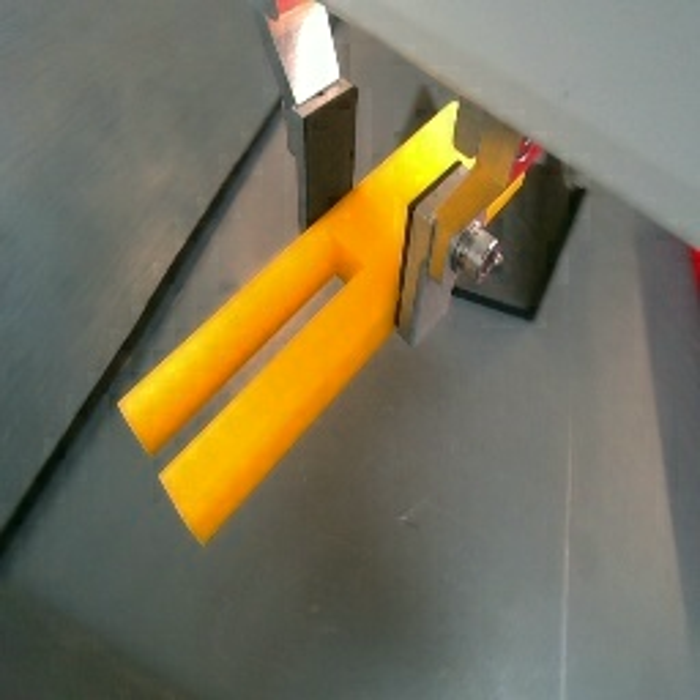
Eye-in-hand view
What's the camera depth reading for pixel (630, 408)?
Looks like 23.8 centimeters.
Could you estimate how far pixel (293, 94) is from the camera?
12.5 centimeters.
Pixel (250, 214) to pixel (293, 94), how far?
My estimate is 19.6 centimeters.
What distance separates pixel (386, 591) from pixel (135, 34)?
approx 30.6 centimeters
Distance from pixel (427, 652) to pixel (630, 408)?
The distance is about 15.5 centimeters.
Looking at this photo, would you say pixel (250, 214) is nearer to the camera than pixel (482, 318)? Return a boolean.
False
From the viewpoint of this shot, is pixel (386, 591) under 9 centimeters away? Return a boolean.
False
